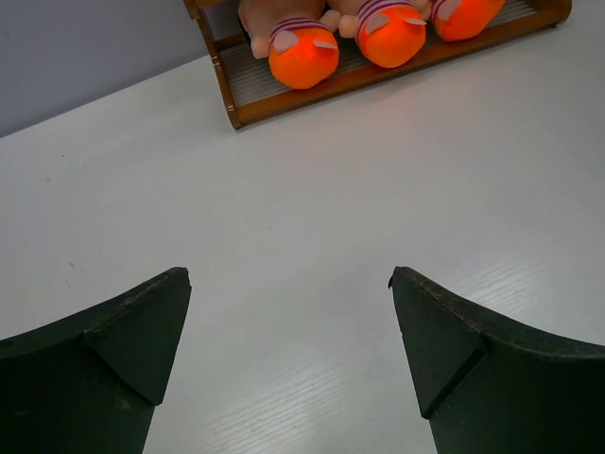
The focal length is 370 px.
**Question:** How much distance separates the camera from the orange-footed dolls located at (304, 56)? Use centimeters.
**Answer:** 44.4

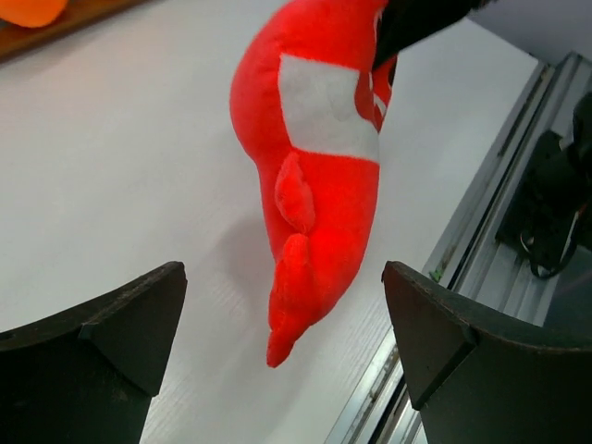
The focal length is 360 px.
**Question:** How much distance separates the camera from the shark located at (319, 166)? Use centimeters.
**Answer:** 19.3

